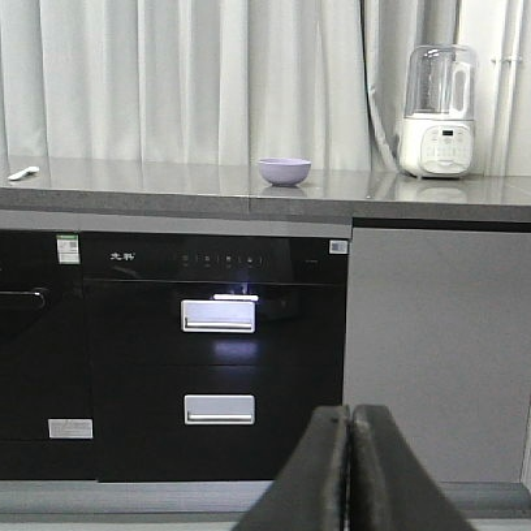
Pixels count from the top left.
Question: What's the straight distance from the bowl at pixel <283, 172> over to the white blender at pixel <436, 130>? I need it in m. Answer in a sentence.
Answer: The vector from the bowl at pixel <283, 172> to the white blender at pixel <436, 130> has a length of 0.51 meters.

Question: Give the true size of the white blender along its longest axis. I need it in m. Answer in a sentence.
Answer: The overall length of the white blender works out to 0.36 meters.

